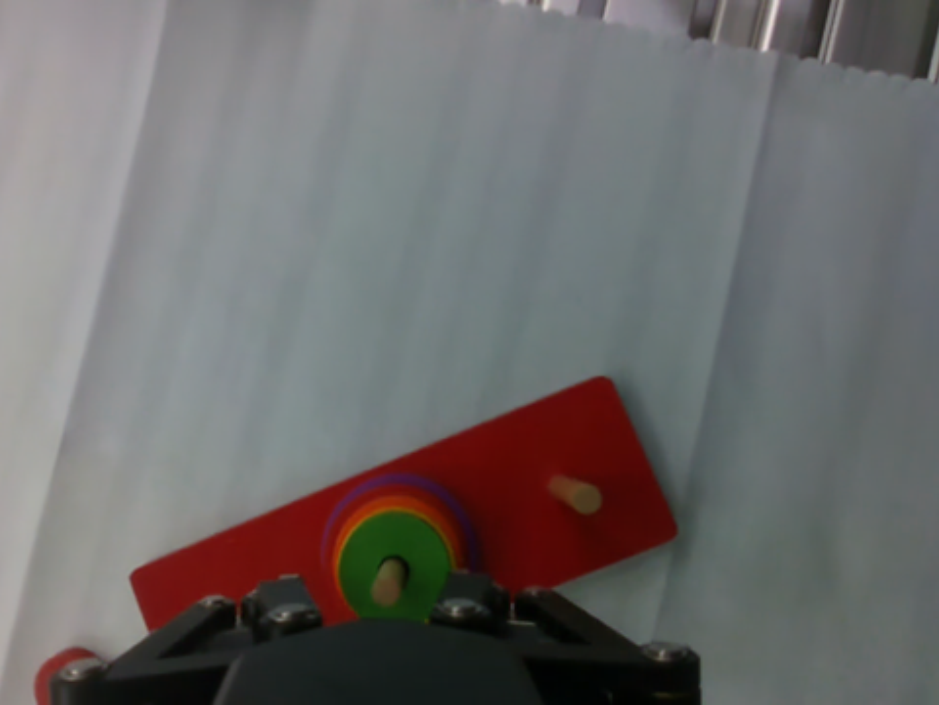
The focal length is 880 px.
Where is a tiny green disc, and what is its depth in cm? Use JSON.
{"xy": [392, 535], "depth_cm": 26.7}
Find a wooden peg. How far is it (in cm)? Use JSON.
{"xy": [574, 492], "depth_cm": 24.1}
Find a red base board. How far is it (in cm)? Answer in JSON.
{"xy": [566, 437], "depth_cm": 29.9}
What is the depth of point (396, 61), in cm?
32.4
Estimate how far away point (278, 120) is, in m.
0.325
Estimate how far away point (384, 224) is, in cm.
32.0
